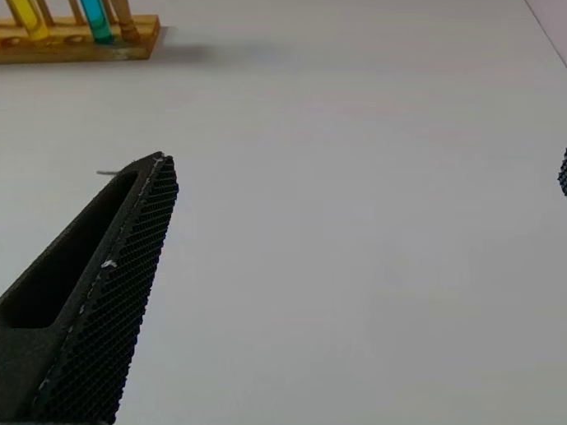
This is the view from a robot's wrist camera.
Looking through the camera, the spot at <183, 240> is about 35.3 cm away.
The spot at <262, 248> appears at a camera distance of 34.7 cm.
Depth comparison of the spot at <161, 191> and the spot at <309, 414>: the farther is the spot at <309, 414>.
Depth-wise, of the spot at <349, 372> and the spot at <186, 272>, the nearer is the spot at <349, 372>.
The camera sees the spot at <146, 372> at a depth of 27.2 cm.
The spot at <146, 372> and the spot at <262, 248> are 10.7 cm apart.
